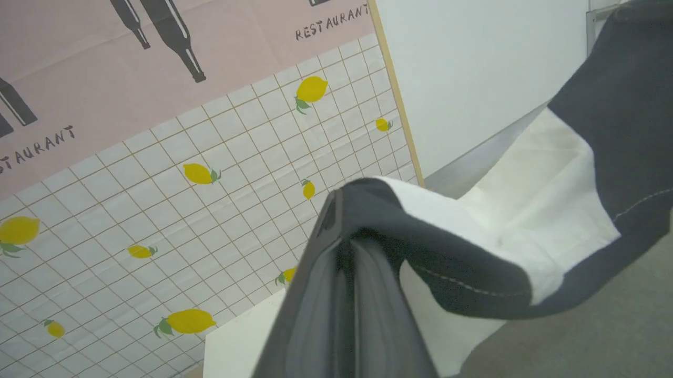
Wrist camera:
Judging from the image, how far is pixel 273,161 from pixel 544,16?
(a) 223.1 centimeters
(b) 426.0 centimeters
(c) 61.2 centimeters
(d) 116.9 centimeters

(d)

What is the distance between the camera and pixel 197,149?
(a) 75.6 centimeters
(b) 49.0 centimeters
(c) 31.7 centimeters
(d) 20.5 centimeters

(b)

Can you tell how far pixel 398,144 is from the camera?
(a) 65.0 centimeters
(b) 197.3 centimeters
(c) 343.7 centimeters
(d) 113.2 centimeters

(a)

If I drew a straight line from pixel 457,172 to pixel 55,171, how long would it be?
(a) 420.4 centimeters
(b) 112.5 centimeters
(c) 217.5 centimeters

(b)

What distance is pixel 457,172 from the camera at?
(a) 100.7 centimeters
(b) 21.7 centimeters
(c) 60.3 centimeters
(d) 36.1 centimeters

(a)

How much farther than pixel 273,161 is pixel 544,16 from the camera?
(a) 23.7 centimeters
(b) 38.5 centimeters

(b)

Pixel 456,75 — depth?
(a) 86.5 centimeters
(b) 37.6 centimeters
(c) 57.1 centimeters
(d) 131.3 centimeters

(a)

